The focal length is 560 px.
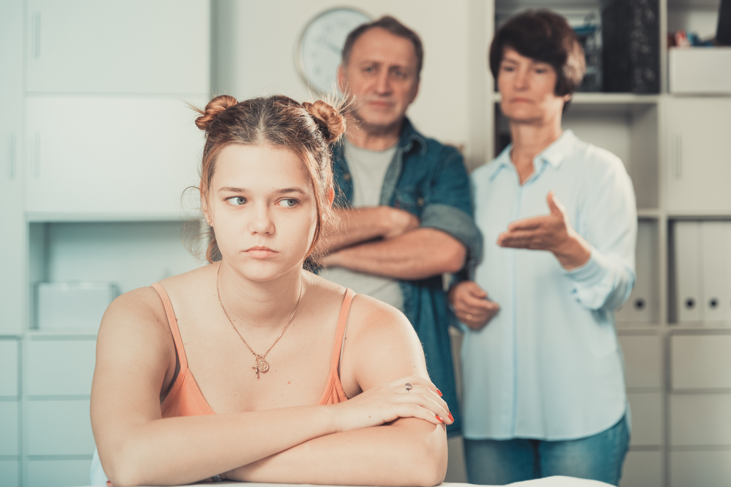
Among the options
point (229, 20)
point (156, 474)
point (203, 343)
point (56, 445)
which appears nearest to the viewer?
point (156, 474)

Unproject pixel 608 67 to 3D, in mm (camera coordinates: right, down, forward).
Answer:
(1033, -749, 2407)

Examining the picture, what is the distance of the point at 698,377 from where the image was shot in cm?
221

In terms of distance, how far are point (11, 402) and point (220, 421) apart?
6.01 ft

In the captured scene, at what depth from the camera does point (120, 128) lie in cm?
225

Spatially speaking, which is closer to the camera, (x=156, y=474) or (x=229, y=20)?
(x=156, y=474)

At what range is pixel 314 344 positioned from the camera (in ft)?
3.35

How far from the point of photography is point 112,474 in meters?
0.74

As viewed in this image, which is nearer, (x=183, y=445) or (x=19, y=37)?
(x=183, y=445)

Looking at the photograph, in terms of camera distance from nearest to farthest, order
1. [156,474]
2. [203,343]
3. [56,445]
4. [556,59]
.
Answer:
[156,474], [203,343], [556,59], [56,445]

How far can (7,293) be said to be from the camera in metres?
2.20

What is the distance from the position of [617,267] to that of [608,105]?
1.20 metres

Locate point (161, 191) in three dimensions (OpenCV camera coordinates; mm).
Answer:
(-821, -208, 2268)

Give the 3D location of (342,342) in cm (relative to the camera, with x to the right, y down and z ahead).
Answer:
(-4, 18, 102)

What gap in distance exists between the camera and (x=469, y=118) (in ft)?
8.48

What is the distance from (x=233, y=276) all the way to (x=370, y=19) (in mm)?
1931

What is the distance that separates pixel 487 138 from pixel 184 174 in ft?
4.00

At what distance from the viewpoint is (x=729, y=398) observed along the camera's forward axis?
222 cm

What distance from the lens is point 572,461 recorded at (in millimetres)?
1478

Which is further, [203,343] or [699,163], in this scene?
[699,163]

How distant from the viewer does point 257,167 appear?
2.88 ft

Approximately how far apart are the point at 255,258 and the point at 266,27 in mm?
2002

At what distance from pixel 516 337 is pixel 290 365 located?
818 mm
